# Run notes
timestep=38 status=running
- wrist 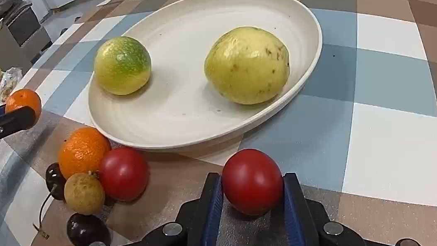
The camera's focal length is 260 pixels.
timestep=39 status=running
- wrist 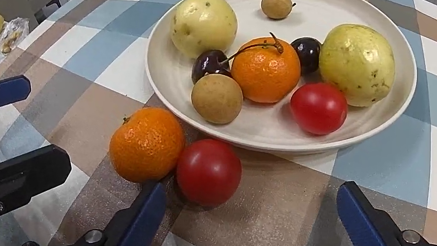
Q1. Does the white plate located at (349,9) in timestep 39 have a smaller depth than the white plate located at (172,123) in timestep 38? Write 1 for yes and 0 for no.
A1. 0

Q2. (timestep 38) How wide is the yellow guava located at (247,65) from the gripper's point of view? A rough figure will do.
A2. 6 centimeters.

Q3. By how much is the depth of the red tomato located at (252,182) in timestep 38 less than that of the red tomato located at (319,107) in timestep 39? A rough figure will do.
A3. 3 centimeters.

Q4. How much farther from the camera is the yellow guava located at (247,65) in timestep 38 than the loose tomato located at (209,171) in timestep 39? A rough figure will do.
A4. 3 centimeters.

